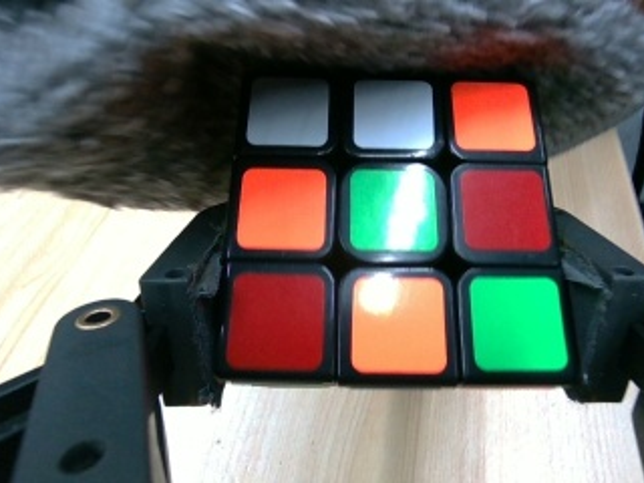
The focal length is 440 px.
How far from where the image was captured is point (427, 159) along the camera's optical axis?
0.281ft

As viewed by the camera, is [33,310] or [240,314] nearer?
[240,314]

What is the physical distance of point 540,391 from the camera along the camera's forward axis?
18.4cm

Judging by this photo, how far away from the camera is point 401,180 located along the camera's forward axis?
85 millimetres

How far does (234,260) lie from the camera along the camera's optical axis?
8.2 centimetres

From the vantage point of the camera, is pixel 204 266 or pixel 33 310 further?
pixel 33 310

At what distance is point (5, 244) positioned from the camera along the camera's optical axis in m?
0.31

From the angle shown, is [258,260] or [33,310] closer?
[258,260]

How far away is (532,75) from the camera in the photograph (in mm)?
90

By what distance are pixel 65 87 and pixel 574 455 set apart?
0.20m

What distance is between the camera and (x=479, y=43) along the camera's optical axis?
0.09 m

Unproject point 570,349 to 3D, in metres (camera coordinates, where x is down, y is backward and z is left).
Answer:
(0.019, -0.074, -0.044)

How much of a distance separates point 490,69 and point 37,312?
27.8cm

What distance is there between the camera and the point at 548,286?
0.252ft

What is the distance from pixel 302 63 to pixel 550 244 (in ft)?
0.20

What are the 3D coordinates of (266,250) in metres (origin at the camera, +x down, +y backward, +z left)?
(0.002, -0.082, 0.010)

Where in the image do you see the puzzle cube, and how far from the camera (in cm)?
(391, 228), 8.2 cm
